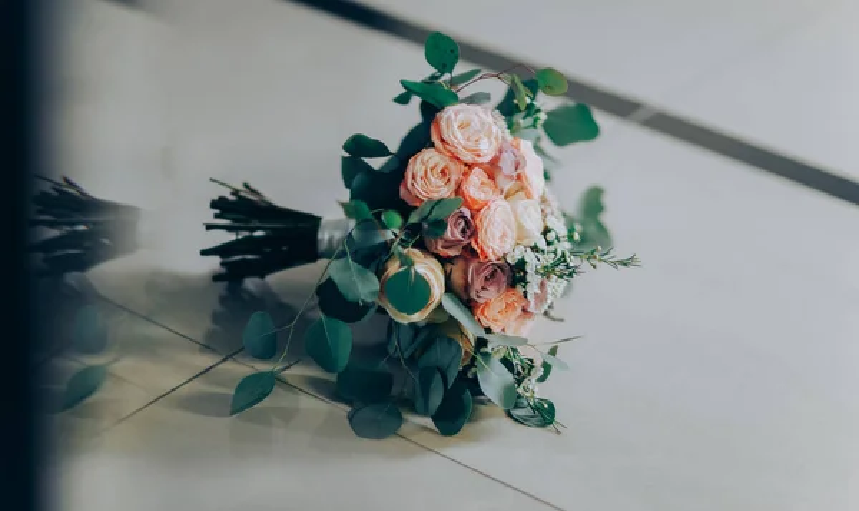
Input: What's the camera depth reading for the white rose @ (x=526, y=219)? In m, please. Roughly is fine. Digits only.
Output: 1.12
Input: What's the camera depth reading for the wedding bouquet @ (x=431, y=256)? In m, please. Roughly is fine. Digits only.
Output: 1.12
Input: What's the camera depth reading for the cream rose @ (x=467, y=133)? In m, please. Roughly is fine. Digits only.
Output: 1.11
